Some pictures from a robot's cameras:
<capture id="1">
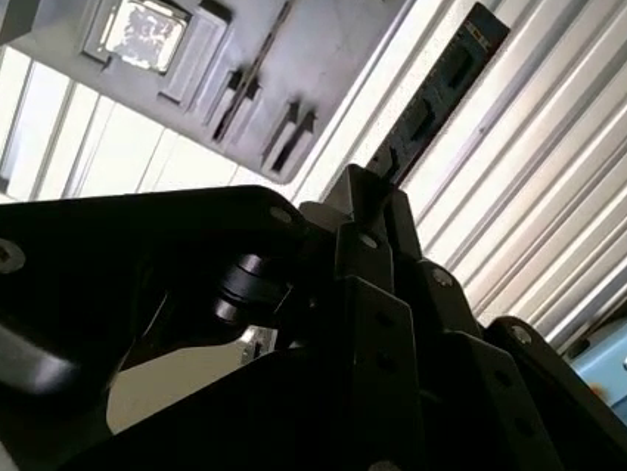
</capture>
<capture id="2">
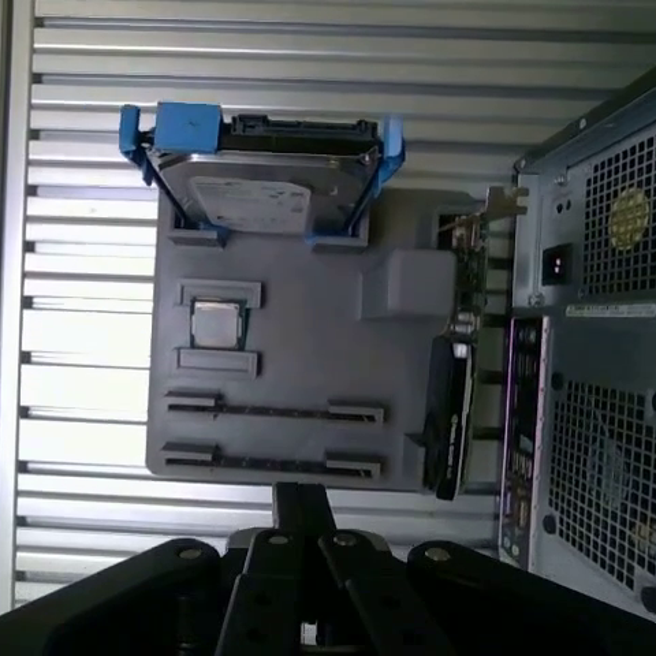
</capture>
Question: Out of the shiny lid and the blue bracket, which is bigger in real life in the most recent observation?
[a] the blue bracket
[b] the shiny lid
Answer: b

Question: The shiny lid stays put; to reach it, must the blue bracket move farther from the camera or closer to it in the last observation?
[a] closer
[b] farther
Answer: b

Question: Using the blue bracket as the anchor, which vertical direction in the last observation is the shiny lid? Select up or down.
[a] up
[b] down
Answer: b

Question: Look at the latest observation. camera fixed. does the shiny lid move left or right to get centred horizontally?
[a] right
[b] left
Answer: a

